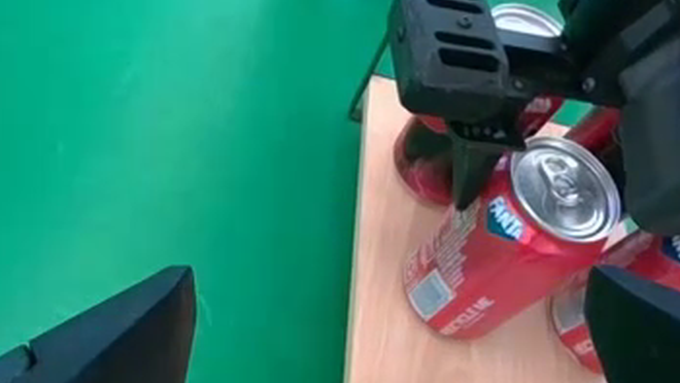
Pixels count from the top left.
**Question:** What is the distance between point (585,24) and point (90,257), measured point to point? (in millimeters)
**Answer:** Somewhere around 294 mm.

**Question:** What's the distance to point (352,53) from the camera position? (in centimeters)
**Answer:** It's 52.3 cm away.

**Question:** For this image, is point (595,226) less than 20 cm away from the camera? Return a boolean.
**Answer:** false

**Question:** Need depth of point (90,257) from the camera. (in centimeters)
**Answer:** That's 37.1 cm.

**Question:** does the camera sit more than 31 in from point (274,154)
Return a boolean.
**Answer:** false

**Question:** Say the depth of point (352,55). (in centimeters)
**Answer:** Approximately 52.2 cm.

